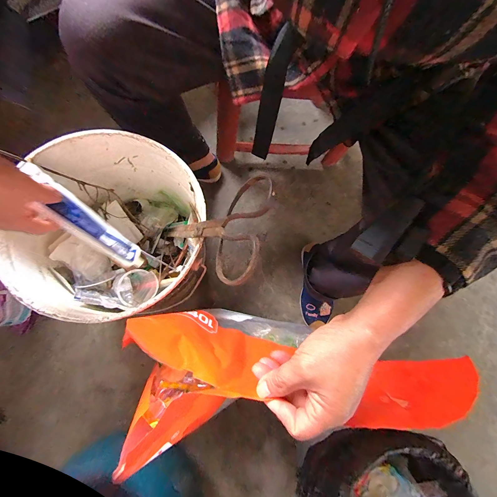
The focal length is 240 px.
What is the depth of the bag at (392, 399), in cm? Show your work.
Endpoints: (127, 431), (478, 374)
Real size ≈ 50.4 cm
Apparent size = √((478 - 127)² + (431 - 374)²) = 356 px
Distance = focal length × real size / apparent size = 240 × 50.4 / 356 = 34.0 cm
